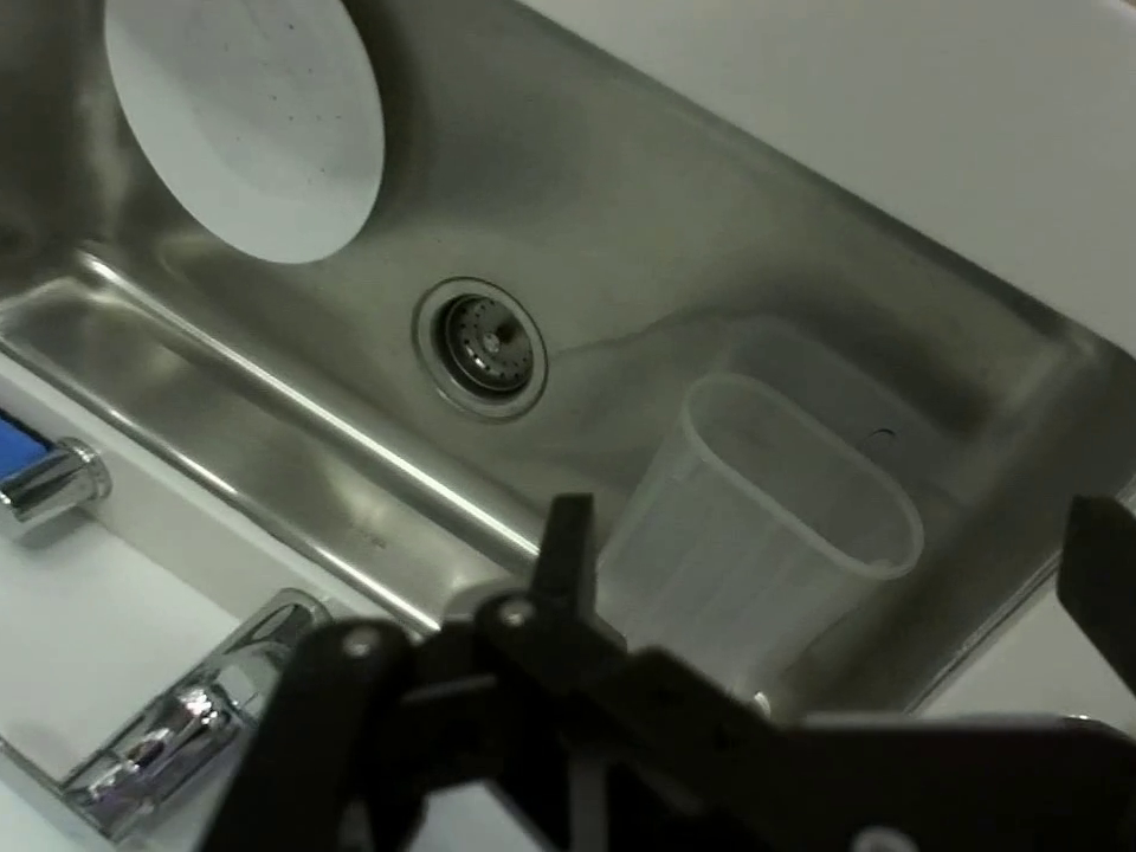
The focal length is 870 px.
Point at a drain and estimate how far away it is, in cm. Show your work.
Position in the image: (479, 341)
Edges: (440, 284), (522, 411)
Size in the image = sqrt((522 - 440)^2 + (411 - 284)^2) = 151 px
Real size: about 11.2 cm
Depth = focal length * real size / size in the image = 870 * 11.2 / 151 = 64.5 cm
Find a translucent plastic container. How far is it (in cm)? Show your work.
Position in the image: (768, 528)
Edges: (641, 483), (859, 602)
Size in the image = sqrt((859 - 641)^2 + (602 - 483)^2) = 248 px
Real size: about 15.7 cm
Depth = focal length * real size / size in the image = 870 * 15.7 / 248 = 55.1 cm
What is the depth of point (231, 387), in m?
0.757
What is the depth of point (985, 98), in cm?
30.4
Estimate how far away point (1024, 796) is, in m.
0.086
